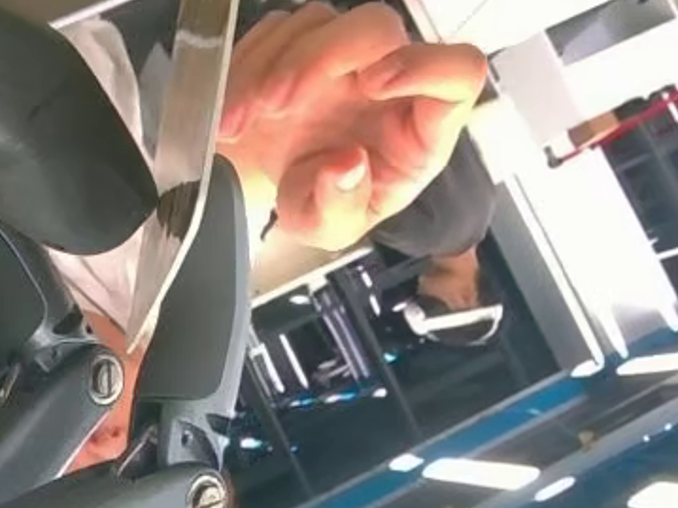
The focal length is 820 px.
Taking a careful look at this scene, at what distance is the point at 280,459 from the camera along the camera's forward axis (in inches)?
229.29

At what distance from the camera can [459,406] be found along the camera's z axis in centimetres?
621.2

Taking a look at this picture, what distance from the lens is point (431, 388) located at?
6.23 metres

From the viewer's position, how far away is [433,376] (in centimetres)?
626.7

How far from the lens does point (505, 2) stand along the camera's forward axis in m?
0.62

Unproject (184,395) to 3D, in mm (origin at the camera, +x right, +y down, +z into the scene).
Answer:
(-25, 23, 129)

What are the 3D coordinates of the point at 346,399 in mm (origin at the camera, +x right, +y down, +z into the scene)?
(36, 1071, 6076)

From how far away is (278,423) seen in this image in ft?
19.45

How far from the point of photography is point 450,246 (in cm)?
211.9

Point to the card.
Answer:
[197,70]

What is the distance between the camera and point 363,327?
6.22 metres
